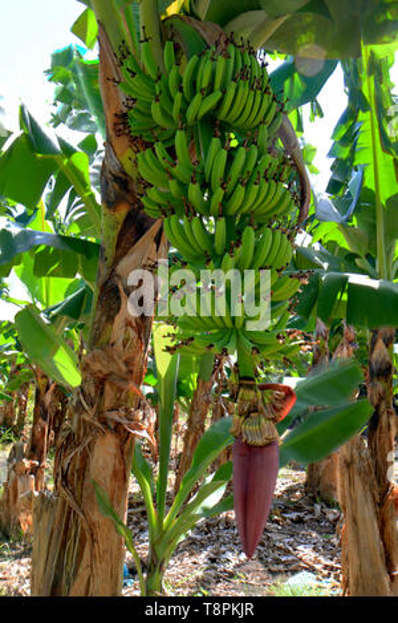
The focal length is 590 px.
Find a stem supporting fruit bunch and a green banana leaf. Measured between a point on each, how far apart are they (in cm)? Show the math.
Stem supporting fruit bunch: at (223, 226), depth ≈ 142.8 cm
Green banana leaf: at (165, 405), depth ≈ 228.5 cm
Gap in the image plane ≈ 59.9 cm
Depth gap = 228.5 - 142.8 = 85.7 cm
Straight-line distance = √(gap in the image plane² + depth gap²) = √(59.9² + 85.7²) = 104.6 cm
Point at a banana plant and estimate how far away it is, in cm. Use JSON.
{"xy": [211, 445], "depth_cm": 207.5}
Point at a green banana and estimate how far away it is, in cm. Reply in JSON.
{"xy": [235, 169], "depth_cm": 145.5}
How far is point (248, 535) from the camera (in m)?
1.306
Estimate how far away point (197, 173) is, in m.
1.498
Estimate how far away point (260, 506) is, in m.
1.281
